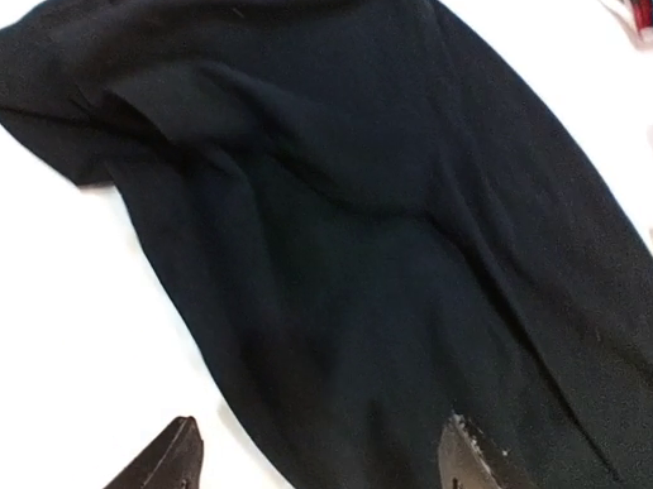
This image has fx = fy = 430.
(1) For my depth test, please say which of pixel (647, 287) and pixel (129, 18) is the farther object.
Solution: Pixel (647, 287)
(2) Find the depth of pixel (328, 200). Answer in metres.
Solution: About 0.190 metres
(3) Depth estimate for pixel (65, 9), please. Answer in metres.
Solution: About 0.193 metres
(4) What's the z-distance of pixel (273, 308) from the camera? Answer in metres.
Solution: About 0.176 metres
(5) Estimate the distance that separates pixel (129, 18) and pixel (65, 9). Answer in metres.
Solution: About 0.075 metres
